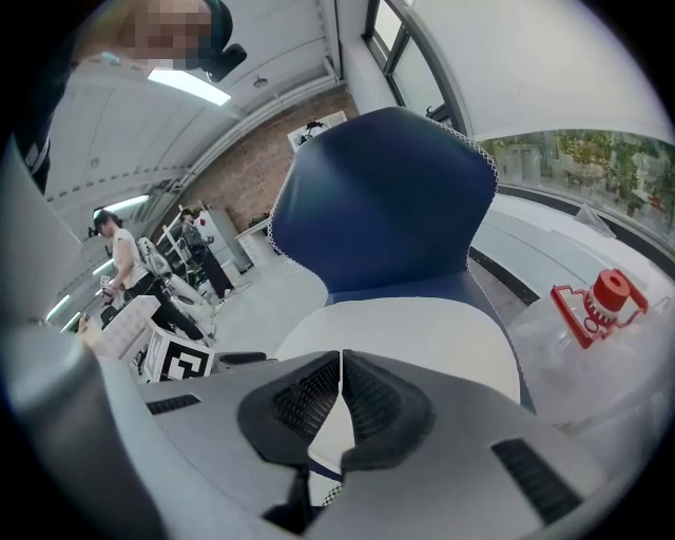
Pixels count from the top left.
Give the depth of point (255, 320) relative to the camera. Use m. Answer: 1.51
What's the distance to point (234, 216) from the camera position (m)? Answer: 3.37
Which is the closer of the two, point (424, 166) or point (423, 254)? Answer: point (424, 166)
Depth of point (273, 151) from the viewer (m)? Answer: 2.70
Point (265, 152) and point (424, 166): distance (m)? Answer: 3.77
Where along the depth axis is point (265, 152), counting from the camera (m)? Answer: 2.70
how far is point (255, 320) from point (273, 151) in real life
Use m. Answer: 3.23
